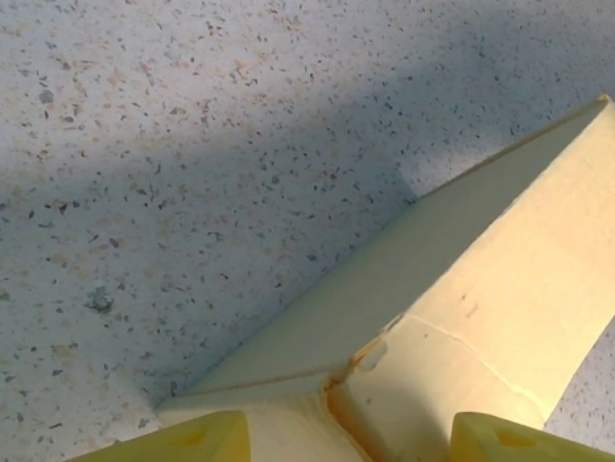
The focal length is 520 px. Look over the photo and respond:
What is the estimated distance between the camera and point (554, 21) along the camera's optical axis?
38.6 centimetres

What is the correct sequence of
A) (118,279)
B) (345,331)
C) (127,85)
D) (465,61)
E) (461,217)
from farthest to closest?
(465,61) → (127,85) → (118,279) → (461,217) → (345,331)

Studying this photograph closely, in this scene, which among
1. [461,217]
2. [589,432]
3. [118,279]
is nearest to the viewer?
[461,217]

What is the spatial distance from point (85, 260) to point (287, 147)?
0.094 metres

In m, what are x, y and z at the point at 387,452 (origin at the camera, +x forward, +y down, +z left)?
(0.085, 0.037, -0.014)

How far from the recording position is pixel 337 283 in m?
0.175

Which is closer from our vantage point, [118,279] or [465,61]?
[118,279]

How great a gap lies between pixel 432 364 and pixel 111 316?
0.113 metres

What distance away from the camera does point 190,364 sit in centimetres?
17.4

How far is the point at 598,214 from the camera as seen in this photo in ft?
0.444

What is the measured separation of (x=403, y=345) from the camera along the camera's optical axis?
0.092 m

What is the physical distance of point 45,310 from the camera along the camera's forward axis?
15.9cm

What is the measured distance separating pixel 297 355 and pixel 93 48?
0.144 m

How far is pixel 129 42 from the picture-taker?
0.201 metres

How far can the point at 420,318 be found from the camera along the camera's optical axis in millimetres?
96

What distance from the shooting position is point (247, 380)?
124mm

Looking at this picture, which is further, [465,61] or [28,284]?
[465,61]

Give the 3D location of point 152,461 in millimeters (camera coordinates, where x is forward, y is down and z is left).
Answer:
(71, 32, 21)

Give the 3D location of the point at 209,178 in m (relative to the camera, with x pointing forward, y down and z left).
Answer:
(0.200, -0.020, 0.037)

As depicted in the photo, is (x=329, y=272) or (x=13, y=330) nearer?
(x=13, y=330)

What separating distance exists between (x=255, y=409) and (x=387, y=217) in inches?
5.81

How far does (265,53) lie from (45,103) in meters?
0.095

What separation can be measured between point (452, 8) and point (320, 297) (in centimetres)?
23.5
